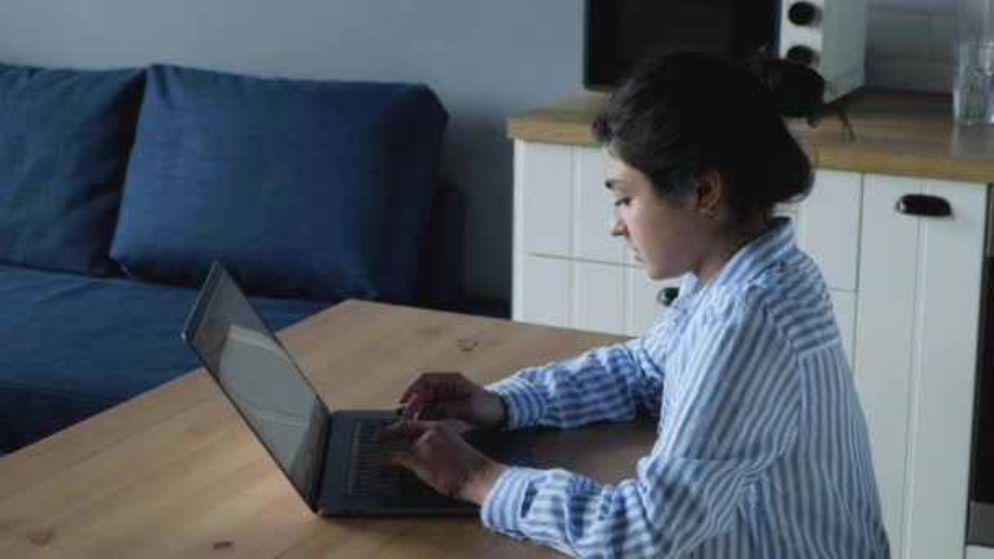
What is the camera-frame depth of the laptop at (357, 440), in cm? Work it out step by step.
Edge pixels: (182, 338), (474, 506)
Physical size across the view ≈ 35.7 cm
Size in the image = √((474 - 182)² + (506 - 338)²) = 337 px
Focal length ≈ 1560 px
Distance = focal length × physical size / size in the image = 1560 × 35.7 / 337 = 165.3 cm
